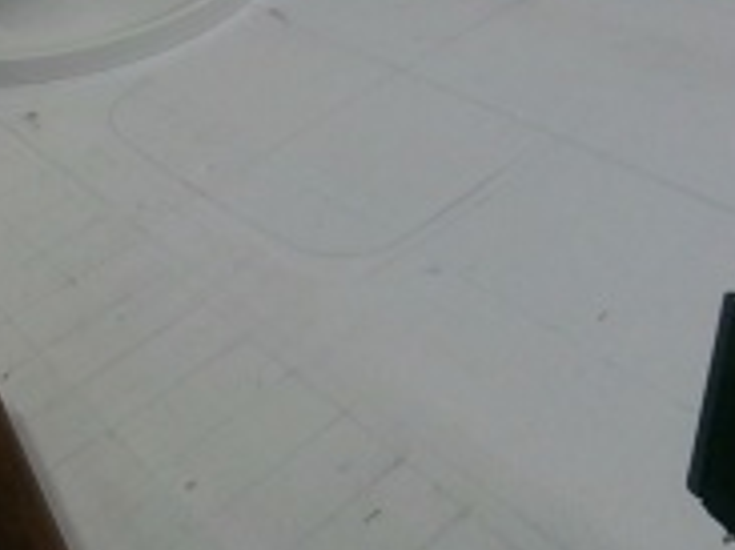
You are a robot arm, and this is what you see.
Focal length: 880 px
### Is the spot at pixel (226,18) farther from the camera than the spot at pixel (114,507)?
Yes.

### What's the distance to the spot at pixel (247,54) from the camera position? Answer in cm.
Around 36.5cm.

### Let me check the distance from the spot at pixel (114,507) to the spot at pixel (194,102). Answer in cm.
Around 18.3cm.

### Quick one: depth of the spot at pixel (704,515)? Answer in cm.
Around 20.8cm.

